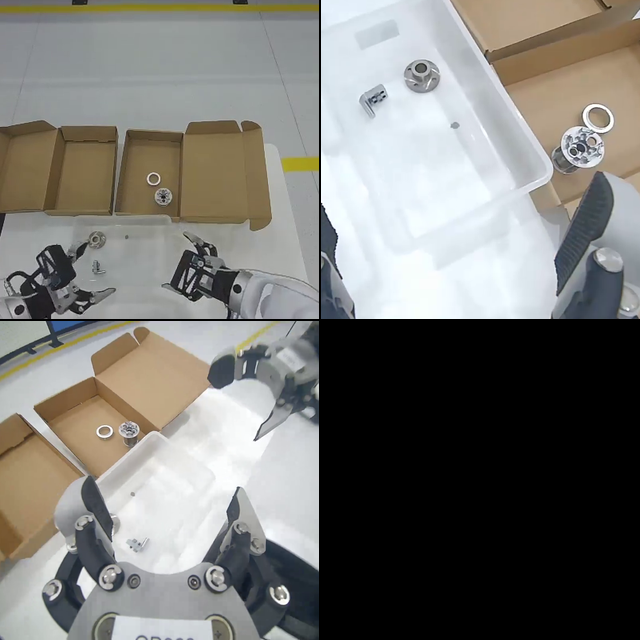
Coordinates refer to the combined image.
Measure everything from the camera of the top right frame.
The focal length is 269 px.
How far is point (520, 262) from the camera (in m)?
0.349
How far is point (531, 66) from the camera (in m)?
0.418
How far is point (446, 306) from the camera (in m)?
0.332
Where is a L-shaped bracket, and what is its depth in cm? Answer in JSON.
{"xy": [372, 101], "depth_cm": 39.9}
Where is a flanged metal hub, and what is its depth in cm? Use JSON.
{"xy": [420, 75], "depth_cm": 40.2}
